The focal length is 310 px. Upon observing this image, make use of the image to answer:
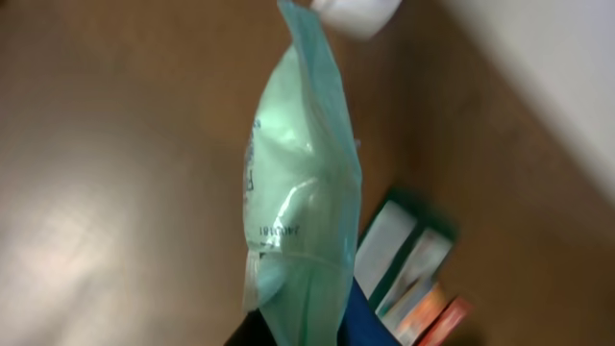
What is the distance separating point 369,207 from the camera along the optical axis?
0.42 meters

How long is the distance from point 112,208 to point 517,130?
556 mm

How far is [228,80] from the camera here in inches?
14.17

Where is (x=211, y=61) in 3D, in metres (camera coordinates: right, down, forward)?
(-0.106, -0.126, 0.354)

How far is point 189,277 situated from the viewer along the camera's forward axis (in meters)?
0.37

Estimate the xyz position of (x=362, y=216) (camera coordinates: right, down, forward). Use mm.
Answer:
(78, 60, 418)

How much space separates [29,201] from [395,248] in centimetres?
42.9

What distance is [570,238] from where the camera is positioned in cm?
51.1

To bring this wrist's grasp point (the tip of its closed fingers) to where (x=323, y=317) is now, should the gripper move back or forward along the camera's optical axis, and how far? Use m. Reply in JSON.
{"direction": "back", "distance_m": 0.030}

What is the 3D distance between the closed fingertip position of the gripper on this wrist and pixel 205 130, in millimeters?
300

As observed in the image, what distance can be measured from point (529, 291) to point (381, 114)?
389 mm

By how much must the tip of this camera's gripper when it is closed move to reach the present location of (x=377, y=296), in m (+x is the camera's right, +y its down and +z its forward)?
(0.098, 0.133, 0.324)

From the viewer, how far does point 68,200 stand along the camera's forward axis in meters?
0.33

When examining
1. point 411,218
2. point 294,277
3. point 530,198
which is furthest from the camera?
point 530,198

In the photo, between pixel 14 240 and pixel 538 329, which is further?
pixel 538 329

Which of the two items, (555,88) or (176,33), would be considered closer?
(176,33)

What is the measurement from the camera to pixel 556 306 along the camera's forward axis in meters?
0.52

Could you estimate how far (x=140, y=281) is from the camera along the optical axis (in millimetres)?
358

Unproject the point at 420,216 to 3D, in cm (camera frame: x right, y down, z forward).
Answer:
(16.3, 6.3, 43.7)

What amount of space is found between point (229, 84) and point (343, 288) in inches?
13.01

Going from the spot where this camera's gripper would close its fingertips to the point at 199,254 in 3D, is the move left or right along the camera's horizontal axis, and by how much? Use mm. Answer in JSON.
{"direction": "left", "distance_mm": 125}

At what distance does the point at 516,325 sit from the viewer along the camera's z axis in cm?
50.2

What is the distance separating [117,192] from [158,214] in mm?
49

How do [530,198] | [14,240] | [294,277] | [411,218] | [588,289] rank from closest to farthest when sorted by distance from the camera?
[294,277]
[14,240]
[411,218]
[530,198]
[588,289]

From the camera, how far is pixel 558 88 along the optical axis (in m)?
0.46

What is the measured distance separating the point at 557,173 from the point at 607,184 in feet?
0.36

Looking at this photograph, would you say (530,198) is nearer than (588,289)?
Yes
